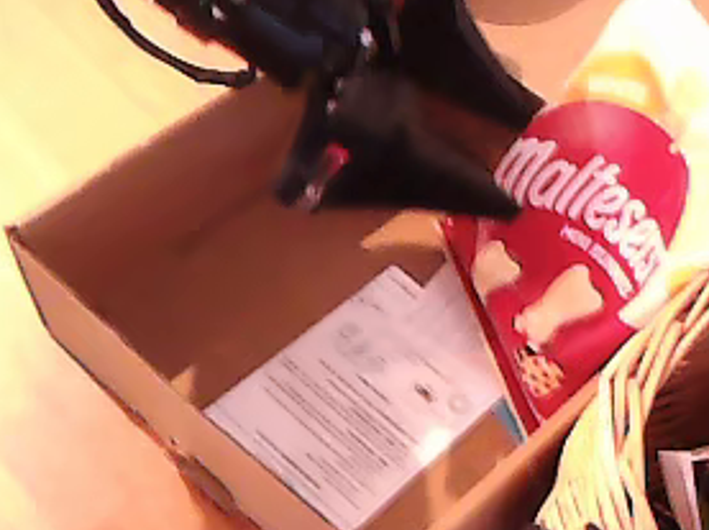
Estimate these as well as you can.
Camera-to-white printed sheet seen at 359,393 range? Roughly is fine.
481 millimeters, roughly.

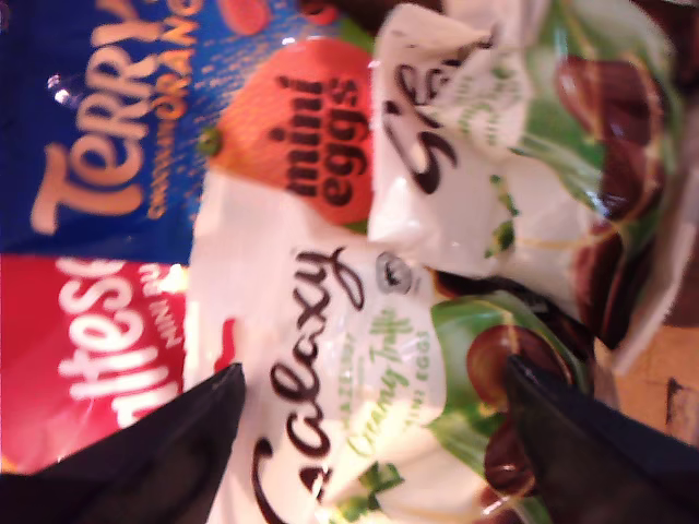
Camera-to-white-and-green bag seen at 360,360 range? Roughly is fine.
124 millimeters, roughly.

